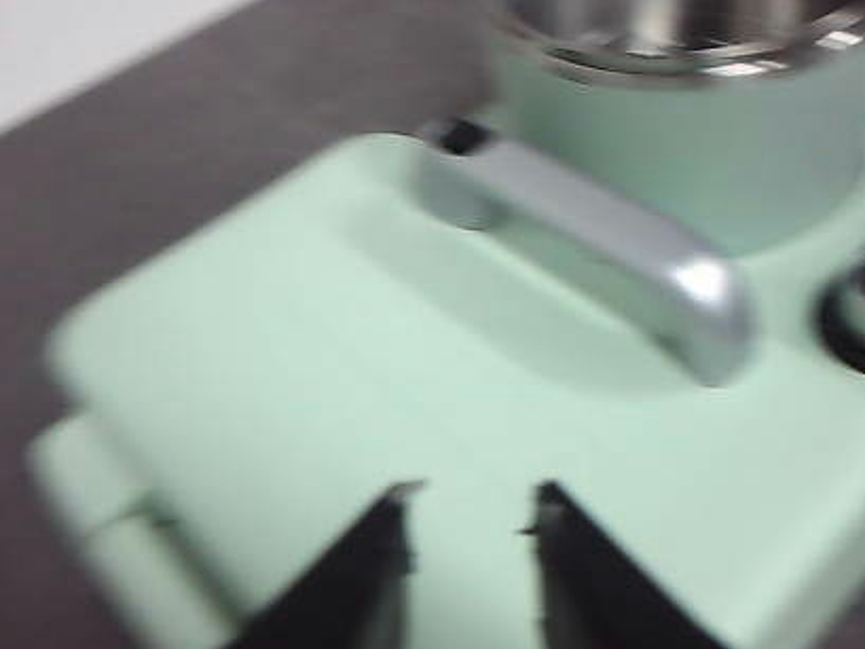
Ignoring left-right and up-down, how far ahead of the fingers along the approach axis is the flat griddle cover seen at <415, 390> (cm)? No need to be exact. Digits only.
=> 17
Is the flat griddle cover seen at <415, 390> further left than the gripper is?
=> yes
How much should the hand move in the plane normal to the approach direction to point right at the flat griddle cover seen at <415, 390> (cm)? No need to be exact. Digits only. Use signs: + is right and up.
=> -2, -7
